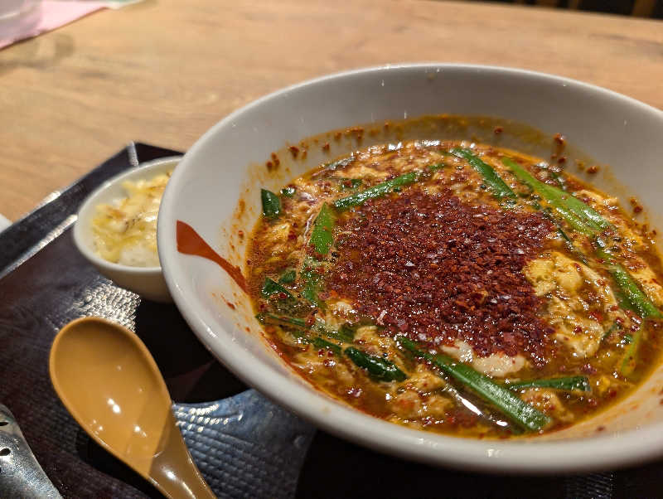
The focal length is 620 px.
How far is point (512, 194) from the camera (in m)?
0.277
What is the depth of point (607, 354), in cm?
21.4
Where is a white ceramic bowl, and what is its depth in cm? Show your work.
Position in the image: (85, 240)
Edge pixels: (120, 174), (127, 288)
Size in the image = √((127 − 120)² + (288 − 174)²) = 114 px
Physical size ≈ 5.2 cm
Depth = focal length × physical size ÷ size in the image = 620 × 5.2 ÷ 114 = 28.3 cm
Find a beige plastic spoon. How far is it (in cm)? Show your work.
Position in the image: (123, 404)
Edge pixels: (67, 324), (191, 496)
Size in the image = √((191 − 67)² + (496 − 324)²) = 212 px
Physical size ≈ 8.0 cm
Depth = focal length × physical size ÷ size in the image = 620 × 8.0 ÷ 212 = 23.4 cm
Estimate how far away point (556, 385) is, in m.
0.205
